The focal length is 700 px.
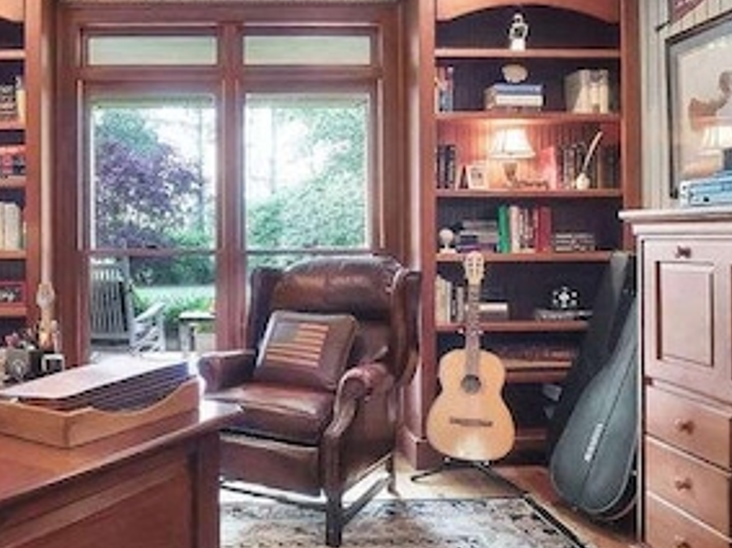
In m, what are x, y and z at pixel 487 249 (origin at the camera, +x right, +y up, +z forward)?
(0.58, 0.13, 3.78)

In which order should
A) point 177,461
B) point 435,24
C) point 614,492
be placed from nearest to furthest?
1. point 177,461
2. point 614,492
3. point 435,24

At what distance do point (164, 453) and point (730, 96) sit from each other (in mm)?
2892

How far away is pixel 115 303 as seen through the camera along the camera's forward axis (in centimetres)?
371

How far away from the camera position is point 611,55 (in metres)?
3.74

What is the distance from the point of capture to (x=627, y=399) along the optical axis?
117 inches

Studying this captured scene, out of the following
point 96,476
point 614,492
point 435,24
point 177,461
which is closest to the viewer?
point 96,476

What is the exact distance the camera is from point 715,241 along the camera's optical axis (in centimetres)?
214

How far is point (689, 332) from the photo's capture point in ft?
7.35

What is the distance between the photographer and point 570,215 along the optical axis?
13.2ft

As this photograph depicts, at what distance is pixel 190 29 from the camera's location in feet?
12.0

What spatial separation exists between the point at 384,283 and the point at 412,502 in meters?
0.93

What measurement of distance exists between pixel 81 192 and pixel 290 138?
1190mm

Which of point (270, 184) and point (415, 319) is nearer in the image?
point (415, 319)

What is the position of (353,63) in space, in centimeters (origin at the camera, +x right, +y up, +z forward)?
(-10, 116, 386)

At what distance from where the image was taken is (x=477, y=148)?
3.86 meters

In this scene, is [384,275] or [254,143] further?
[254,143]

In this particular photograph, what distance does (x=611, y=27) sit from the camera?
155 inches

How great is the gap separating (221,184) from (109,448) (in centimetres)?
272

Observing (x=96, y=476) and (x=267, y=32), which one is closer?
(x=96, y=476)

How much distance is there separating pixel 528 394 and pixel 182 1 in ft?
9.17

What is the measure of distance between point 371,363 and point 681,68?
2.01 m

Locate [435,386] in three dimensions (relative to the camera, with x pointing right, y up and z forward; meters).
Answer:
(0.31, -0.55, 3.61)
